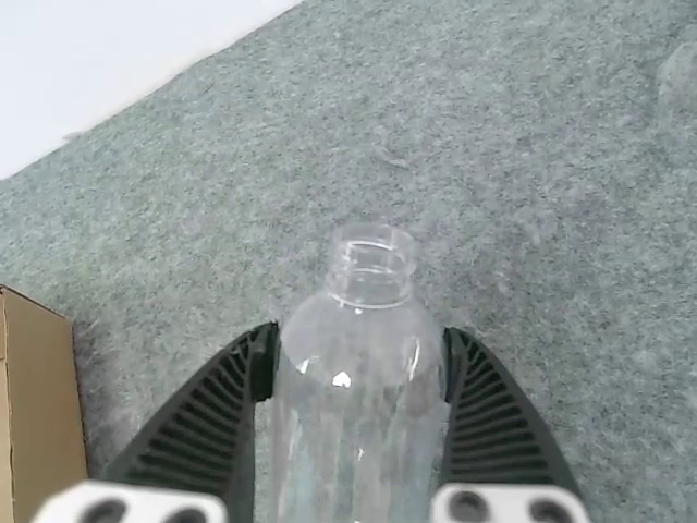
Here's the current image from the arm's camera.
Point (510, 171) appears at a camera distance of 0.275 m.
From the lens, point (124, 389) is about 0.278 m away.
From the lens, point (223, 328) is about 0.279 m away.
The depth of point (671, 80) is 0.274 m.
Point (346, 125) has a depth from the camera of 0.330 m.
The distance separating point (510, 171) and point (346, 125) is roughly 0.116 m.
